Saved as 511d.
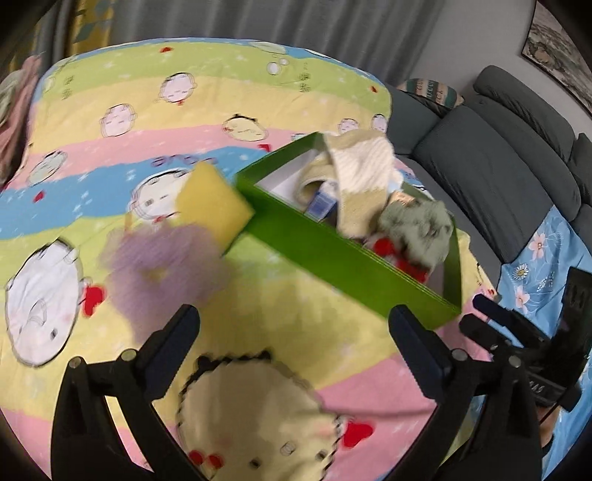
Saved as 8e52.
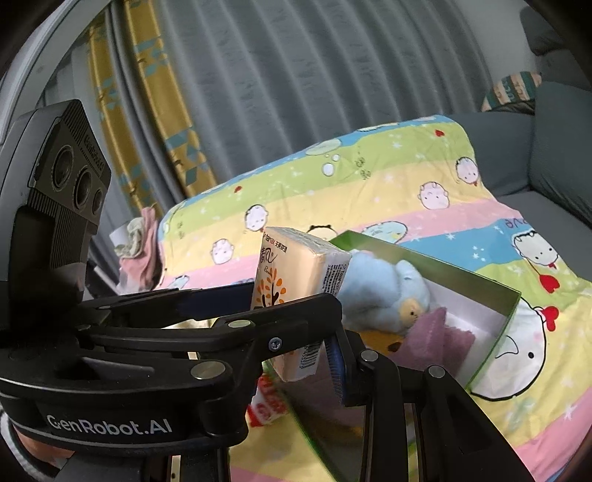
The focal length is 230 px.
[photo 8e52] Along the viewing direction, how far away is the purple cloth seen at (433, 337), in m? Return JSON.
{"result_m": 0.142}
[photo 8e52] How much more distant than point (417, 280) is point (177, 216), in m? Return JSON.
{"result_m": 0.478}
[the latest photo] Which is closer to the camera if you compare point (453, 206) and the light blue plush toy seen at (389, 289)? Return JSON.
{"result": "light blue plush toy seen at (389, 289)"}
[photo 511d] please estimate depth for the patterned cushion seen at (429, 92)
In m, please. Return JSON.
{"result_m": 0.728}
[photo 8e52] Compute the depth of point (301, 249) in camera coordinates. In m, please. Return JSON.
{"result_m": 0.099}
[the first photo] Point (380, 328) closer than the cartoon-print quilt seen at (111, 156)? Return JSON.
{"result": true}
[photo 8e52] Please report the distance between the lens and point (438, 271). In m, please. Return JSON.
{"result_m": 0.209}
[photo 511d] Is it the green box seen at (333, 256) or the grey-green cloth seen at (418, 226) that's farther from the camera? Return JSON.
{"result": "green box"}
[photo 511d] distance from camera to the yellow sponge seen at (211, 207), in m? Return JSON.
{"result_m": 0.196}
